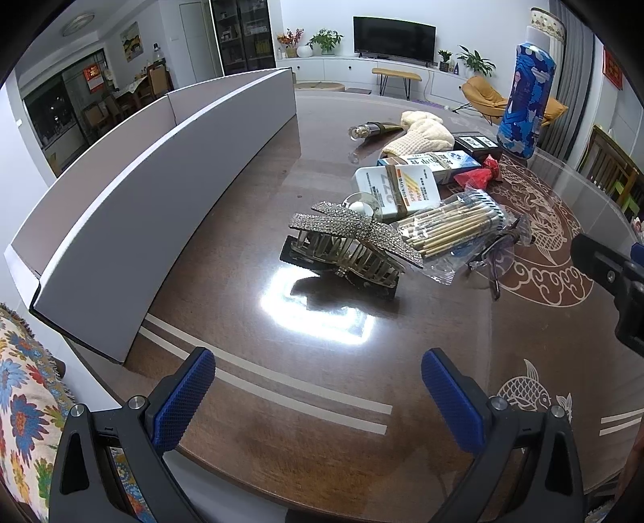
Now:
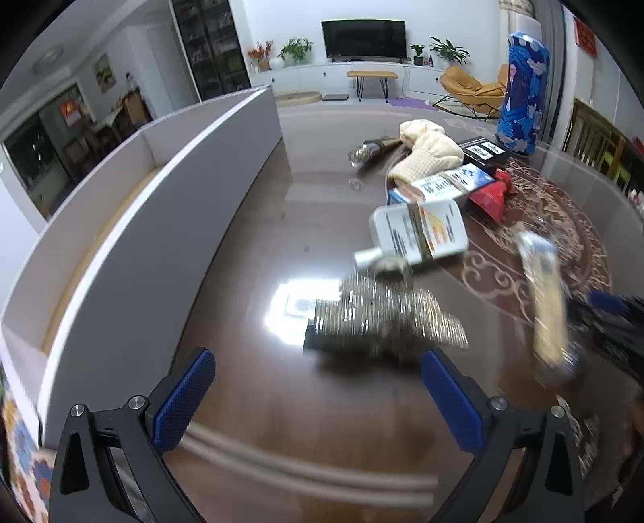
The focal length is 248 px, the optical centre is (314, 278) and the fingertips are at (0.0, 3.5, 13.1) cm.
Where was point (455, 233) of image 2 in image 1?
[428, 193]
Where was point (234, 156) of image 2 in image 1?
[250, 120]
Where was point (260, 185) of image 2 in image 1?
[269, 148]
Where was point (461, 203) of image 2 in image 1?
[444, 178]
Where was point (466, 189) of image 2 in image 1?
[450, 167]
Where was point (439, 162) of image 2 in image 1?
[429, 144]
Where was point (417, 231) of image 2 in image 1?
[394, 188]
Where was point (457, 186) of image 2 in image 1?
[442, 164]
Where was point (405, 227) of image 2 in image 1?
[383, 185]
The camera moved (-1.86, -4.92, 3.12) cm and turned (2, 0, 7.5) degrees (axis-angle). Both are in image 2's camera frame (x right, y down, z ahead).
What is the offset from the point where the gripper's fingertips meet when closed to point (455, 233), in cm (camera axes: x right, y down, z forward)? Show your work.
Match in image 1: (428, 193)
Lens distortion: too large to triangulate
Depth by eye ≈ 18.8 cm
Right of the camera ≈ 12.2 cm
Down from the camera ≈ -3.9 cm
Offset = (right, down, depth) - fingertips = (12.2, -3.9, 18.8) - (0.0, 3.5, 13.1) = (12.2, -7.4, 5.7) cm
Is that point where the fingertips would close? no
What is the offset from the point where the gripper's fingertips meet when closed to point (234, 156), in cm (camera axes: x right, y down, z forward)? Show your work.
Match in image 1: (250, 120)
Lens distortion: too large to triangulate
Depth by eye ≈ 25.0 cm
Right of the camera ≈ -9.2 cm
Down from the camera ≈ -14.0 cm
Offset = (right, down, depth) - fingertips = (-9.2, -14.0, 25.0) - (0.0, 3.5, 13.1) = (-9.2, -17.5, 11.9) cm
Is that point where the fingertips would close? no
